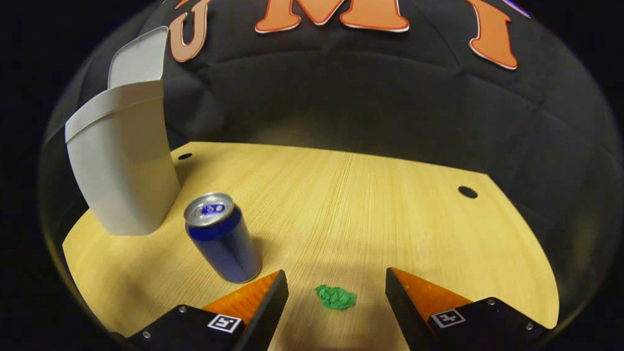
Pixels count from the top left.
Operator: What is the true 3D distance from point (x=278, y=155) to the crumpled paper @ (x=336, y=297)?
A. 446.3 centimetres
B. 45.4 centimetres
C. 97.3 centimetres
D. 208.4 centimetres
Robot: B.
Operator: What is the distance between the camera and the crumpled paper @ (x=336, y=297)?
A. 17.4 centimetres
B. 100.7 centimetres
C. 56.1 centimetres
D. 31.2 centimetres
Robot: A.
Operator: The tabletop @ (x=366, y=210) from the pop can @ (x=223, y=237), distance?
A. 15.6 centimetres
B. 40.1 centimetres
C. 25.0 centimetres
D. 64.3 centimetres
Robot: C.
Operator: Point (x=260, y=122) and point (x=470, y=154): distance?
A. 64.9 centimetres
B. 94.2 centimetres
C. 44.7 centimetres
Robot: A.
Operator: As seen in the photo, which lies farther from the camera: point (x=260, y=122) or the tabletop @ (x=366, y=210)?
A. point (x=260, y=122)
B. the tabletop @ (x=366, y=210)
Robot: A.
